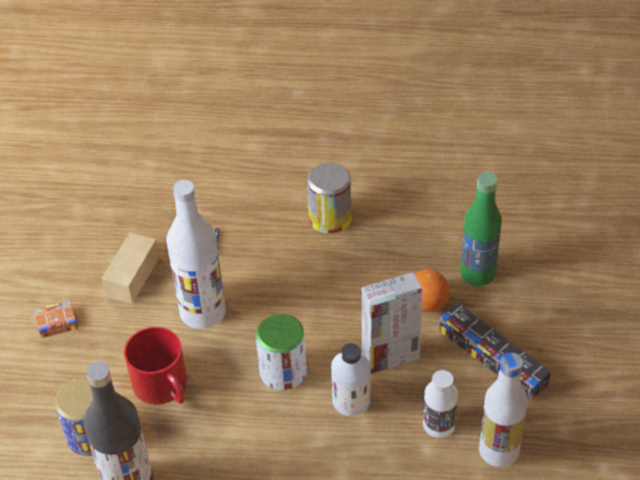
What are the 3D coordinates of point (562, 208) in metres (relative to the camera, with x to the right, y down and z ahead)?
(0.426, -0.055, 2.298)

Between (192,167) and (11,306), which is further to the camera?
(192,167)

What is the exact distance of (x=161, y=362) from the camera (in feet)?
6.901

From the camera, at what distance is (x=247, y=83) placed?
2.529m

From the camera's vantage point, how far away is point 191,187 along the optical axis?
76.57 inches

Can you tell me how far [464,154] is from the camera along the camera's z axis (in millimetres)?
2390

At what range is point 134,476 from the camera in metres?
1.882

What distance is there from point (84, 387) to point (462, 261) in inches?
25.84

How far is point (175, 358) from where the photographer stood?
2095mm

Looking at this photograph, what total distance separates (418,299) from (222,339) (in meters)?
0.354

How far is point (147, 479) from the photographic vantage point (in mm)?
1919

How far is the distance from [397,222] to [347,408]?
0.407 metres

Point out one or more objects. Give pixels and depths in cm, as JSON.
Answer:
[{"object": "bottle", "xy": [504, 414], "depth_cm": 186.1}]

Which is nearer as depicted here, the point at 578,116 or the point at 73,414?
the point at 73,414

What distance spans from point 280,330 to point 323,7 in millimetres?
906

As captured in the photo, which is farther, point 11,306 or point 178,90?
point 178,90

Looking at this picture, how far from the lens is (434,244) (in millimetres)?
2253

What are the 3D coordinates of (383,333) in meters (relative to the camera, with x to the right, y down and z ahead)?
(0.098, 0.144, 2.010)
